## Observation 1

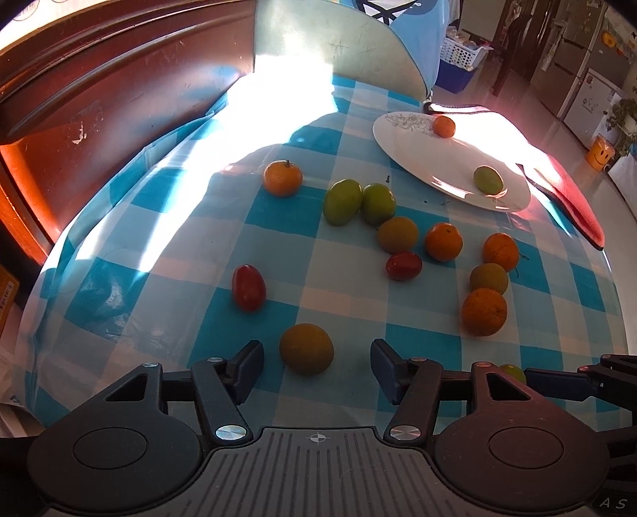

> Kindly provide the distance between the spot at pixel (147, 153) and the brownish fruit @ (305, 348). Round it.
25 cm
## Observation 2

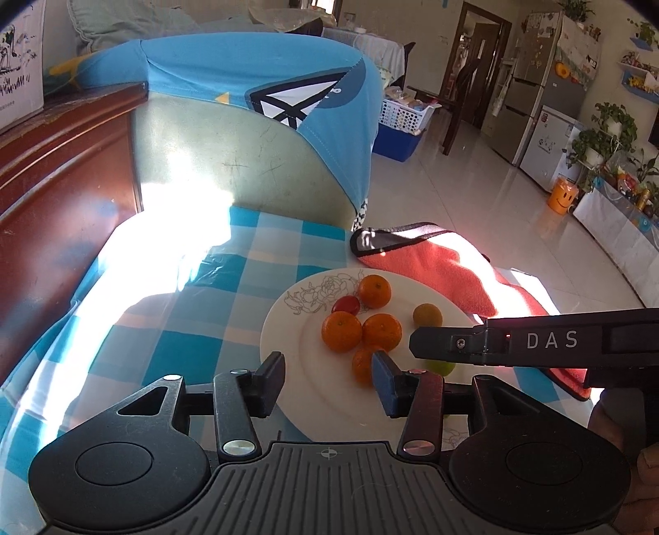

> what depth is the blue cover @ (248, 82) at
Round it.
28 cm
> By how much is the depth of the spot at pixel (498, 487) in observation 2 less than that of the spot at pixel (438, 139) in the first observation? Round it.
29 cm
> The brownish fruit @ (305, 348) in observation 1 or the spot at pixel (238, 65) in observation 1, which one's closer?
the brownish fruit @ (305, 348) in observation 1
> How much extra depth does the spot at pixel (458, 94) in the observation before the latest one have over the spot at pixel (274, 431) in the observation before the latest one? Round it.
140 cm
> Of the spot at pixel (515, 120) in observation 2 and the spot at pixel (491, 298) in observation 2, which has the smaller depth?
the spot at pixel (491, 298) in observation 2
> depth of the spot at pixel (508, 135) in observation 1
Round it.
35 cm
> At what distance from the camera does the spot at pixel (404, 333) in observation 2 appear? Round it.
27 cm
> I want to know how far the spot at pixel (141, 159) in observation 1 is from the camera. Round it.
24 cm
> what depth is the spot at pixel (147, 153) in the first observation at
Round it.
24 cm
